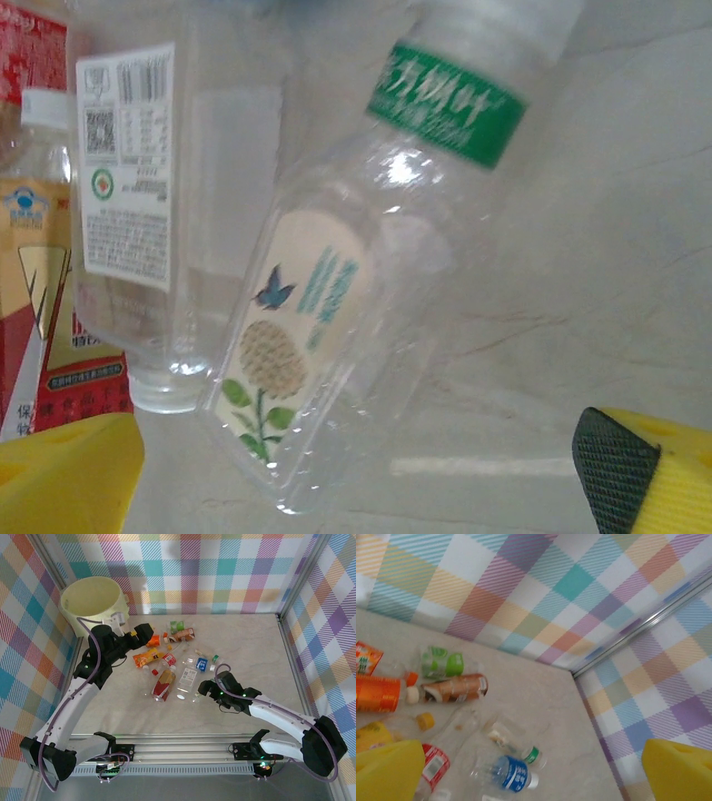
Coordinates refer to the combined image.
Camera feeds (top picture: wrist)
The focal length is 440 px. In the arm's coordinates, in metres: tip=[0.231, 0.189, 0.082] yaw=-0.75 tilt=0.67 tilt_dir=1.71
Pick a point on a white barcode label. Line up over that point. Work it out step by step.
White barcode label: pixel (128, 211)
Where the gripper would land: (466, 356)
Offset right in the image ≈ -0.118 m
Offset up in the image ≈ 0.054 m
Image right, in the arm's axes = (cos(yaw), sin(yaw)) = (cos(-0.75), sin(-0.75)) = (0.732, -0.682)
Image up, in the arm's axes = (-sin(yaw), cos(yaw)) = (0.682, 0.732)
Move = offset right × image right + offset up × image up = -0.118 × (0.732, -0.682) + 0.054 × (0.682, 0.732) = (-0.050, 0.120) m
New position = tip + move = (0.231, 0.189) + (-0.050, 0.120) = (0.181, 0.309) m
Distance to move = √((-0.050)² + 0.120²) = 0.130 m
Lined up to begin with (within 0.02 m)? 0.130 ≥ 0.02, so no
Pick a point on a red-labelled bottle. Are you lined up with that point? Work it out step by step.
Red-labelled bottle: pixel (27, 278)
Where the gripper would land: (466, 356)
Offset right in the image ≈ -0.189 m
Offset up in the image ≈ 0.026 m
Image right, in the arm's axes = (cos(yaw), sin(yaw)) = (cos(-0.75), sin(-0.75)) = (0.732, -0.682)
Image up, in the arm's axes = (-sin(yaw), cos(yaw)) = (0.682, 0.732)
Move = offset right × image right + offset up × image up = -0.189 × (0.732, -0.682) + 0.026 × (0.682, 0.732) = (-0.121, 0.148) m
New position = tip + move = (0.231, 0.189) + (-0.121, 0.148) = (0.110, 0.337) m
Distance to move = √((-0.121)² + 0.148²) = 0.191 m
Lined up (within 0.02 m)? 0.191 ≥ 0.02, so no
